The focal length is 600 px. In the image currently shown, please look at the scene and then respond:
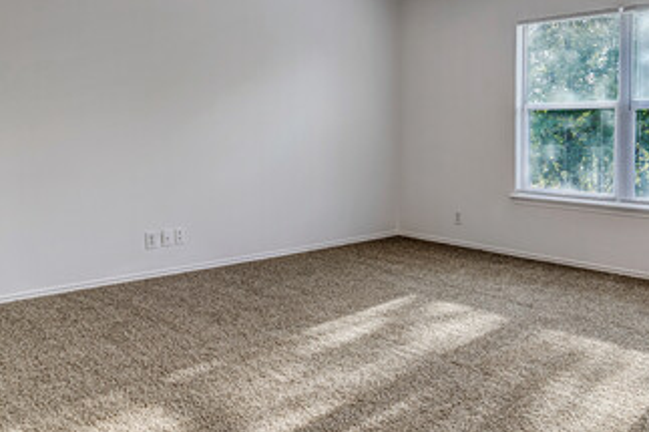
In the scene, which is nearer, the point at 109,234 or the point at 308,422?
the point at 308,422

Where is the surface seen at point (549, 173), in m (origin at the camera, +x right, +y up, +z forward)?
(1.99, 0.38, 5.08)

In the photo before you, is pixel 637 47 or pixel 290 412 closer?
pixel 290 412

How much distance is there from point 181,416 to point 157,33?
10.0 ft

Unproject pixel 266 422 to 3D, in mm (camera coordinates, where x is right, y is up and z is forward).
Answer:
(-216, -801, 2510)

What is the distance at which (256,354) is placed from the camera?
322 cm

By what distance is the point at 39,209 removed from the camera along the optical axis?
4.22m

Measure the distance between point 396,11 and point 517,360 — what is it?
425cm

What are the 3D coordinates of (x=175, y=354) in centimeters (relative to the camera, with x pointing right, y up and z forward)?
(-74, -69, 325)

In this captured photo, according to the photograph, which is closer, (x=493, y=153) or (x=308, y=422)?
(x=308, y=422)

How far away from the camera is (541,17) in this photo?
191 inches

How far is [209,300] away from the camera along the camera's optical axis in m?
4.19

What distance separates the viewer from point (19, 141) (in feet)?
13.4

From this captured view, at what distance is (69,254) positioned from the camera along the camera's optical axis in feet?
14.4

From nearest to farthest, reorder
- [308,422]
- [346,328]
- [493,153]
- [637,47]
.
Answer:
[308,422]
[346,328]
[637,47]
[493,153]

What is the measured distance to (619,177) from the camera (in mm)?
4533

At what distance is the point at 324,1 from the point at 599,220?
10.4 feet

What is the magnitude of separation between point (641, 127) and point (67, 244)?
432cm

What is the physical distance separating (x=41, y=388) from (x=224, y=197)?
244 cm

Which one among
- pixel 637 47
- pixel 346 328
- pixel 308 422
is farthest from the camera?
pixel 637 47

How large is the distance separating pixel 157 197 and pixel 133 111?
686 mm

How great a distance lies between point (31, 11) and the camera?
4.02 m

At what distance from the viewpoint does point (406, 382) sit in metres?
2.84
